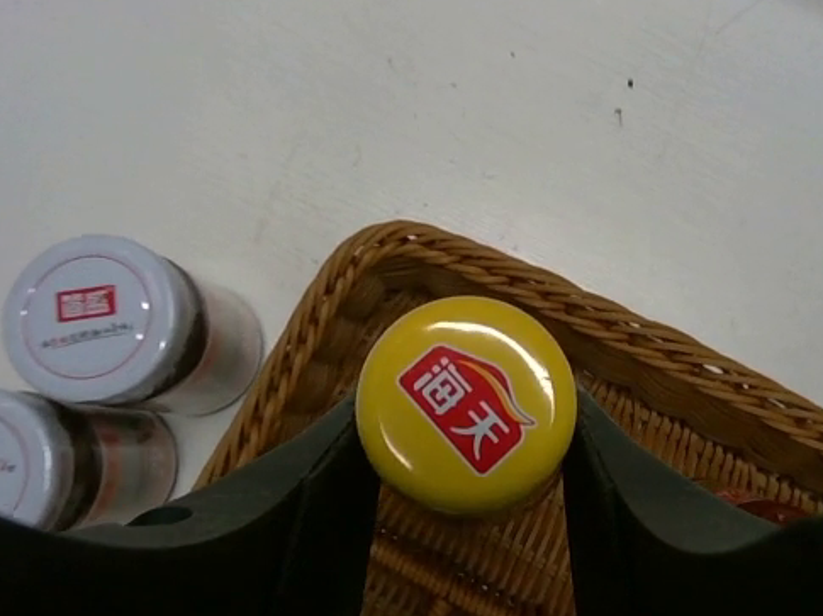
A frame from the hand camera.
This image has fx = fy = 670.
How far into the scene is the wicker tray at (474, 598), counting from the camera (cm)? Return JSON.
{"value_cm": 25.0}
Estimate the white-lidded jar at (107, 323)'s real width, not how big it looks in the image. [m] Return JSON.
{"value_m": 0.056}
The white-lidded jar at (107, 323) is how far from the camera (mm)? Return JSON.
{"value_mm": 231}
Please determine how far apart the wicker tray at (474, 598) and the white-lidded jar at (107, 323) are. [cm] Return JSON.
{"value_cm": 16.6}
